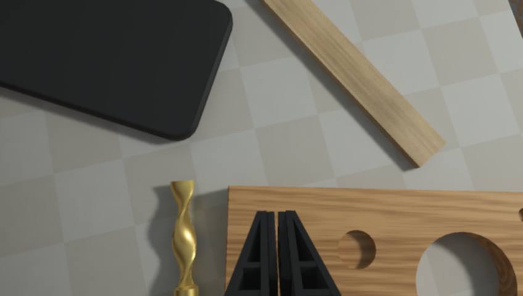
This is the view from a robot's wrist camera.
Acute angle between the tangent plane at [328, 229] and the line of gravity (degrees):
90
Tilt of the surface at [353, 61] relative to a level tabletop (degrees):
0
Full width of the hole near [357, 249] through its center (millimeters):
17
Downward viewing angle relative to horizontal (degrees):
79
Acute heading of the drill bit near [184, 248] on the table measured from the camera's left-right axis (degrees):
86
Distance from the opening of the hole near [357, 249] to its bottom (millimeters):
5
